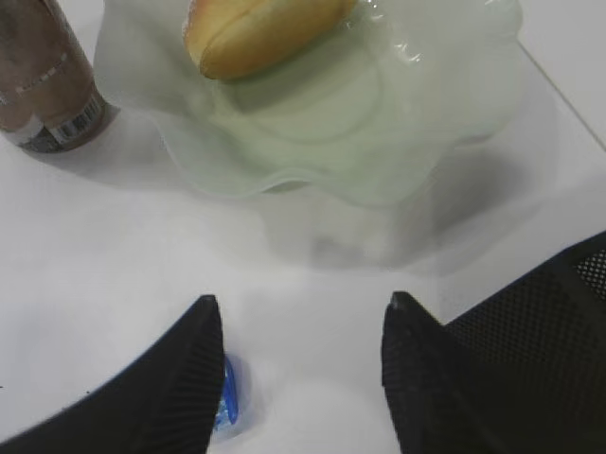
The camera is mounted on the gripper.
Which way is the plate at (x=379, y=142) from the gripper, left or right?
Right

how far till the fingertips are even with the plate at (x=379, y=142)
Roughly 6.1 in

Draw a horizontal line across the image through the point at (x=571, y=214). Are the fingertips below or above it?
Below

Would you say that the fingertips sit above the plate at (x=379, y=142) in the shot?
No

